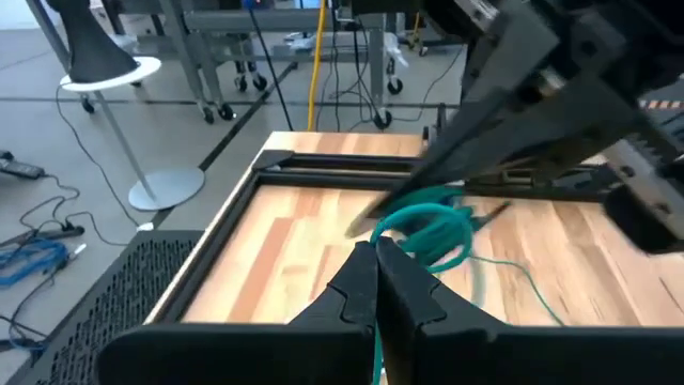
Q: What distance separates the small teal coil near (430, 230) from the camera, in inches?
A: Approximately 5.6 inches
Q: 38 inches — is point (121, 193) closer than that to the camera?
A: Nope
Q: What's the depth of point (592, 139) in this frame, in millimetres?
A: Approximately 143 millimetres
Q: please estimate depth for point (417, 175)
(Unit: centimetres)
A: Approximately 14.5 centimetres
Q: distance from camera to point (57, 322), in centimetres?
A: Approximately 128.2 centimetres
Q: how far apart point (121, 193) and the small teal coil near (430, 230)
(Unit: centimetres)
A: Approximately 215.7 centimetres
